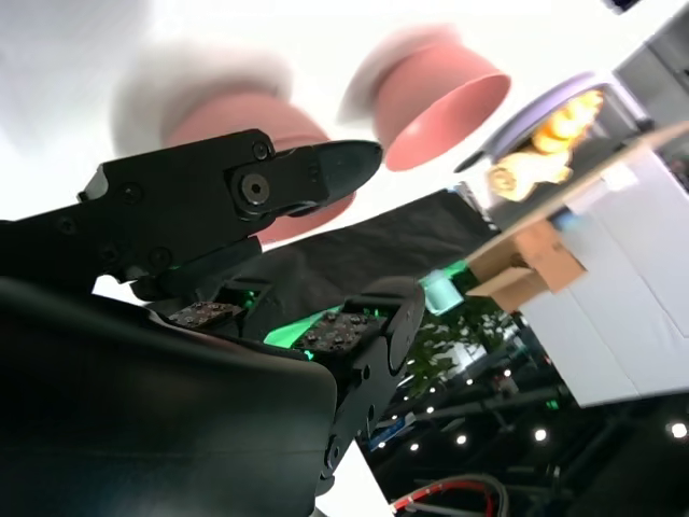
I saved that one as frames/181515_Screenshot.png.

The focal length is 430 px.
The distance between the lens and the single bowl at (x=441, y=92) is 0.28 m.
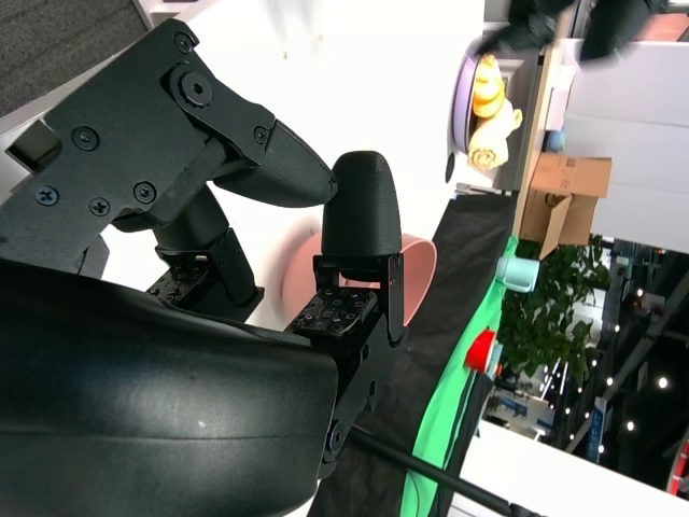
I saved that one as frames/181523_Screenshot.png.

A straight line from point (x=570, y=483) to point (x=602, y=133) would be 1.54 m long.
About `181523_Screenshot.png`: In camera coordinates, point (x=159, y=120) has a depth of 0.08 m.
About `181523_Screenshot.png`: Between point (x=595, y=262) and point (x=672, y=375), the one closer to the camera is point (x=595, y=262).
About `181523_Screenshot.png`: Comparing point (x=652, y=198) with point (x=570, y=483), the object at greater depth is point (x=652, y=198).
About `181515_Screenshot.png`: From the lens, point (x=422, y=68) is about 0.30 m away.
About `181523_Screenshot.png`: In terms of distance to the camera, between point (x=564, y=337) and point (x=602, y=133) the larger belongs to point (x=564, y=337).
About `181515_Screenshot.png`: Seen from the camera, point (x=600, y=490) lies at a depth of 3.42 m.
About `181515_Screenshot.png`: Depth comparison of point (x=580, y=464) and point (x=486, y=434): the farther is point (x=486, y=434).
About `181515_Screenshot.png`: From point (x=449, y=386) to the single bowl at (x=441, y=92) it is 5.34 m.
